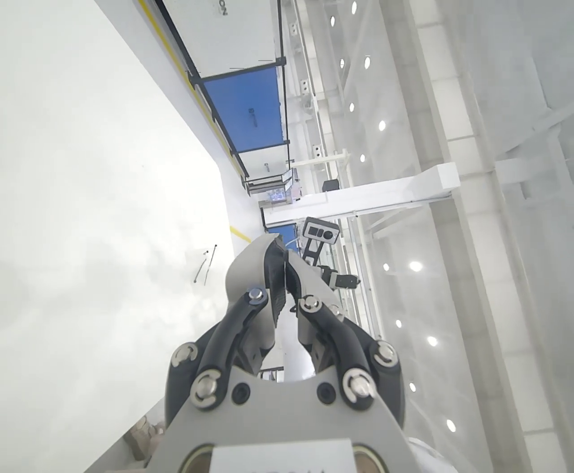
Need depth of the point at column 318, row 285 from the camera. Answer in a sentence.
The distance between the lens and the point at column 318, row 285 is 0.3 ft.

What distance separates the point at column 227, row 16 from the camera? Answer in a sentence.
The point at column 227, row 16 sits 5.2 ft from the camera.

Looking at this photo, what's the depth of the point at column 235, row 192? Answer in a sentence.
The range from the camera to the point at column 235, row 192 is 10.0 ft.

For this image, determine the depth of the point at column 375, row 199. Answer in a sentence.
The depth at the point at column 375, row 199 is 11.4 ft.

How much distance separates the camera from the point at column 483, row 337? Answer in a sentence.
From the lens, the point at column 483, row 337 is about 9.7 ft away.

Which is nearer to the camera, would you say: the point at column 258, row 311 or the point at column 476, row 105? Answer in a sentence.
In the depth comparison of the point at column 258, row 311 and the point at column 476, row 105, the closer one is the point at column 258, row 311.

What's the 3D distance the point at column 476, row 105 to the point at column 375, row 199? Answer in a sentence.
From the point at column 476, row 105 to the point at column 375, row 199 it is 5.8 ft.

